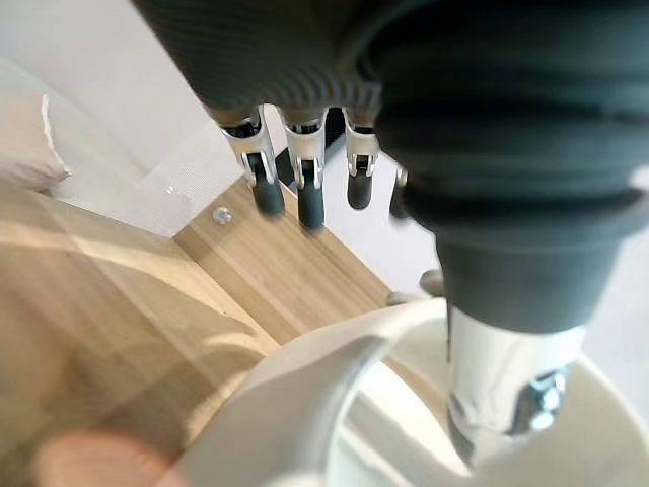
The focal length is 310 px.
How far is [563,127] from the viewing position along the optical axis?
0.143 ft

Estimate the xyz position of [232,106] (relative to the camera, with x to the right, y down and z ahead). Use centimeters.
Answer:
(-2.5, -3.6, 7.5)

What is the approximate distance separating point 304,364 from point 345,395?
16 mm

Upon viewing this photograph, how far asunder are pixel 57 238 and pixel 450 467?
0.145 m

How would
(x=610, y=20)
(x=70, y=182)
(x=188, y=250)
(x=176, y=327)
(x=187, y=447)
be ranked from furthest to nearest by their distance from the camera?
(x=70, y=182) → (x=188, y=250) → (x=176, y=327) → (x=187, y=447) → (x=610, y=20)

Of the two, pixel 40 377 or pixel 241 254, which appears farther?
pixel 241 254

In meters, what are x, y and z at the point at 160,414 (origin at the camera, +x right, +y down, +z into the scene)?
(-0.033, 0.031, 0.059)

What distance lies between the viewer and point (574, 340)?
0.068m

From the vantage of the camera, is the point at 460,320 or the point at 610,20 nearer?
the point at 610,20

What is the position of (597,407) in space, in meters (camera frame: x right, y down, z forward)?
(0.106, 0.063, 0.122)

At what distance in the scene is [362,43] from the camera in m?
0.053

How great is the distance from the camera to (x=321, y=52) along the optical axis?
57mm

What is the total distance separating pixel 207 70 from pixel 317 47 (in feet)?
0.083

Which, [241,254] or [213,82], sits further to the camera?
[241,254]

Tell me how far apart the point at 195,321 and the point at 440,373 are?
9.6 cm

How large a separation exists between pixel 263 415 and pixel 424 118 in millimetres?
72

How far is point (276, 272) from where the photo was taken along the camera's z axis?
138 millimetres

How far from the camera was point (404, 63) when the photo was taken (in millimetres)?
50

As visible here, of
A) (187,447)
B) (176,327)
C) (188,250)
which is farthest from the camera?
(188,250)

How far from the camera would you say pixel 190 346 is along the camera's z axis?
83 millimetres

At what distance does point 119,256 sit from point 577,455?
179 millimetres

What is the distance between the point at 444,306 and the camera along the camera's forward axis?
10.4cm

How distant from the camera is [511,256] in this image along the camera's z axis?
0.164 feet
